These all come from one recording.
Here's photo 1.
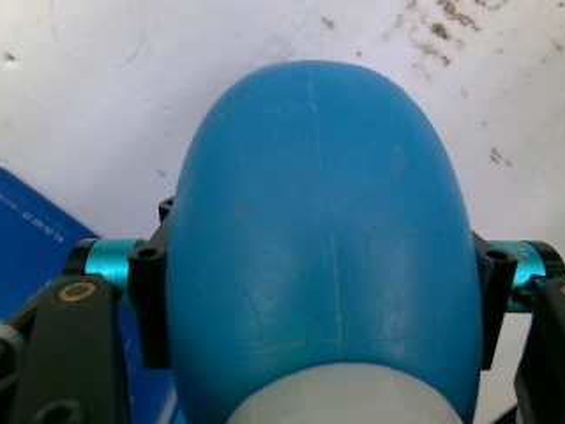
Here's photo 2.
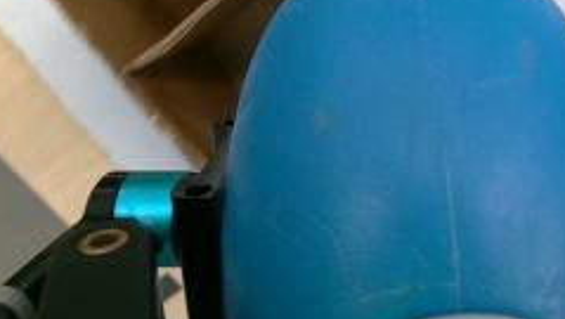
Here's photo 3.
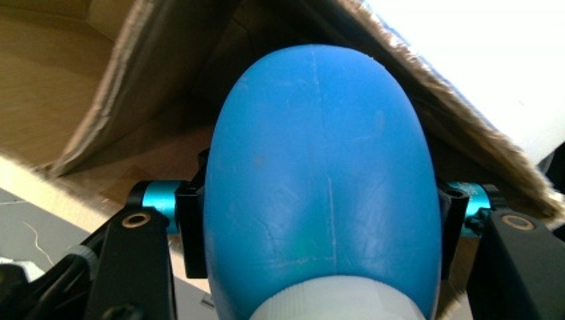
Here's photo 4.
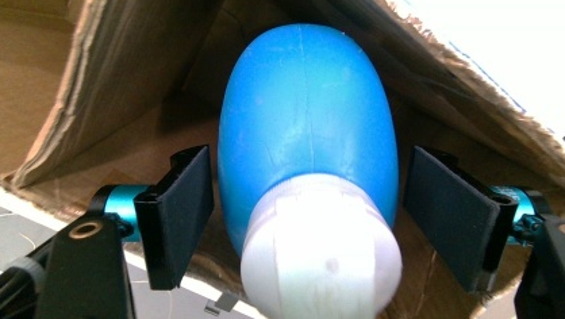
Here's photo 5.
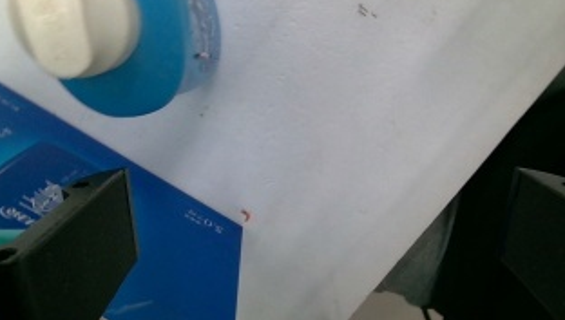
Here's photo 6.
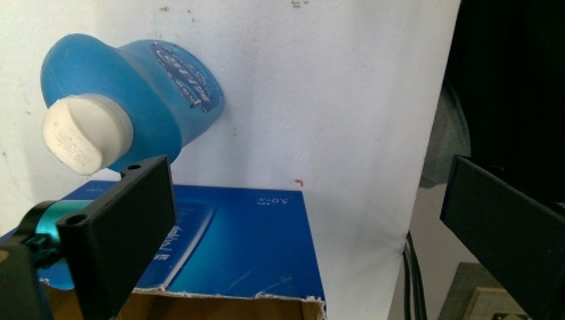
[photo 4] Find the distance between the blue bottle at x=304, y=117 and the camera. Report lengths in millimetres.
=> 70
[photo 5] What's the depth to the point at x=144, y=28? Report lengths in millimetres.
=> 129
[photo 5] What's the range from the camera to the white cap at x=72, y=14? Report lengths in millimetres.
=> 103
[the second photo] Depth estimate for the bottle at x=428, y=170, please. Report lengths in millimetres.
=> 66
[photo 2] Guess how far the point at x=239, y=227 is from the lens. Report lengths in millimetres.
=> 77
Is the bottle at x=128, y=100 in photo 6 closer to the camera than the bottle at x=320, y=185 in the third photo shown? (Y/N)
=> N
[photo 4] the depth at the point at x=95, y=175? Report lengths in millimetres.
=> 97
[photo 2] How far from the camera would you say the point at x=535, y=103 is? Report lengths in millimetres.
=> 70
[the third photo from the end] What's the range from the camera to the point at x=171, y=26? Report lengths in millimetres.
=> 123
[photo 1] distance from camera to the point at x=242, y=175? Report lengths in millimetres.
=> 75
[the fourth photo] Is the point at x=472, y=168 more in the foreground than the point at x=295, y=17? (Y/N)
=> Y
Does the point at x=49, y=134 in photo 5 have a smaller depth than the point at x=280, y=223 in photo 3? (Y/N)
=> N
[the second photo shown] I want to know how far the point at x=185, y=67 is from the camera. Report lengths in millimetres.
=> 348
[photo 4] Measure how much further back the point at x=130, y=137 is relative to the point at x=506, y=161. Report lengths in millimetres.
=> 27
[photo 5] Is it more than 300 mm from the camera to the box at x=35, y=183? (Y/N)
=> N
